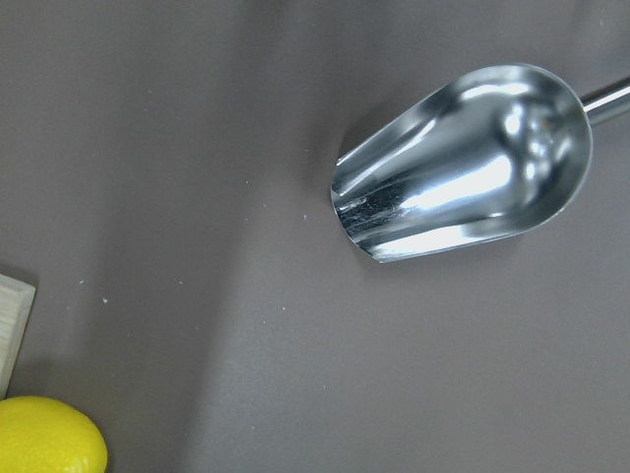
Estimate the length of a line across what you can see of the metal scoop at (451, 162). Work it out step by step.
Actual size ≈ 15.5 cm
Endpoints: (330, 193), (590, 128)
Size in the image = √((590 - 330)² + (193 - 128)²) = 268 px
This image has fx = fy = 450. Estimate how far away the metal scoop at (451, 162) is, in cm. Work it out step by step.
Distance = focal length · actual size / size in the image = 450 · 15.5 / 268 = 26.0 cm
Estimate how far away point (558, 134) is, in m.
0.266
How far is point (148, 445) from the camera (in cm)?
31.3
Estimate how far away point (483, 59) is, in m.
0.288
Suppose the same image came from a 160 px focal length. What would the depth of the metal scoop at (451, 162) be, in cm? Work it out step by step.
Distance = focal length · actual size / size in the image = 160 · 15.5 / 268 = 9.3 cm
